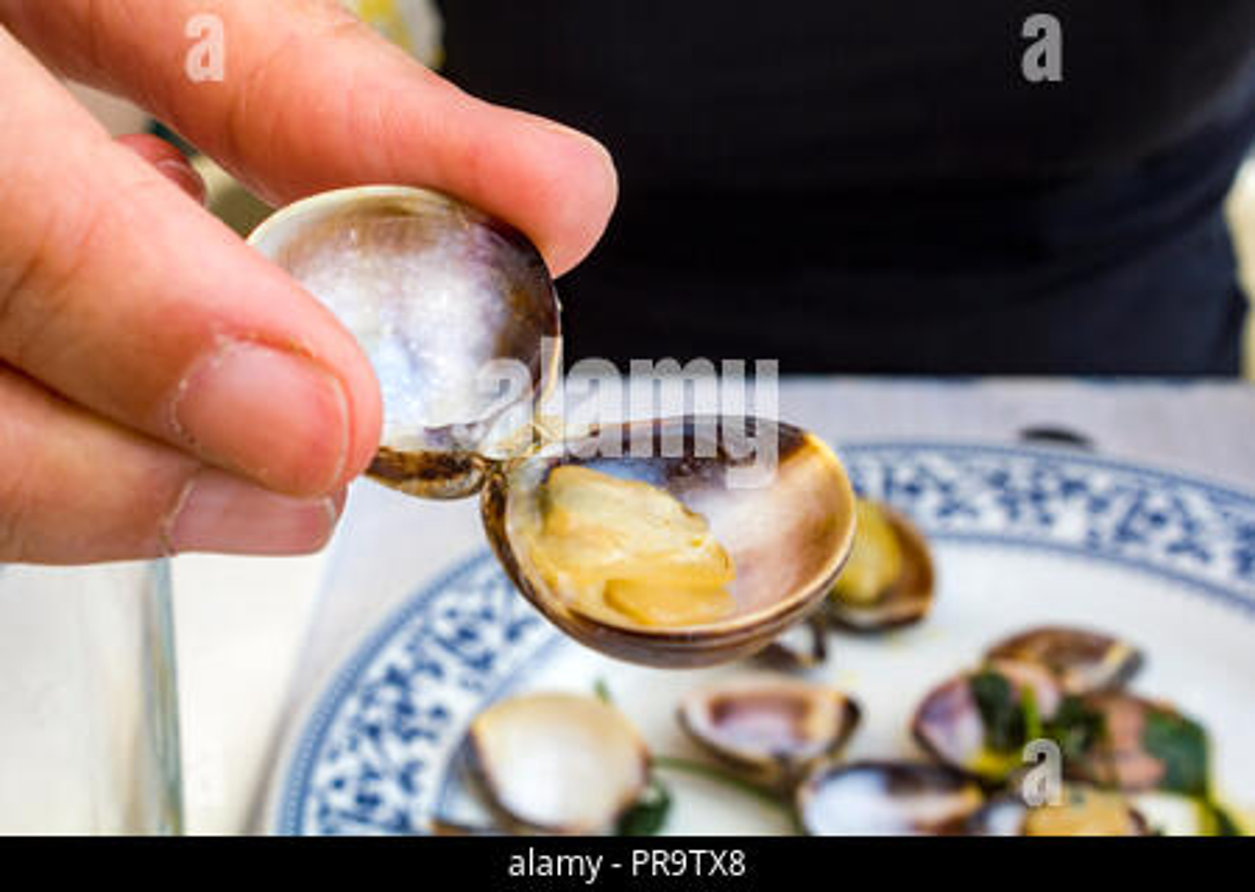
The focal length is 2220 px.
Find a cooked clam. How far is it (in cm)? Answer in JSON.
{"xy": [542, 489], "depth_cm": 17.3}
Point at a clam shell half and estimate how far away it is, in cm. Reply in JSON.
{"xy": [743, 519], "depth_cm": 17.4}
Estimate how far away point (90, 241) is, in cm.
14.8
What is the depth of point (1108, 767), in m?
0.25
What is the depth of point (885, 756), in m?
0.25
